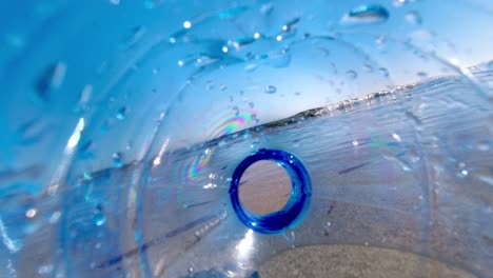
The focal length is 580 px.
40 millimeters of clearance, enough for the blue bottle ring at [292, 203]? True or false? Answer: True.
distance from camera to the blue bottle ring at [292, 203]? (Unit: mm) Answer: Close to 209 millimeters.
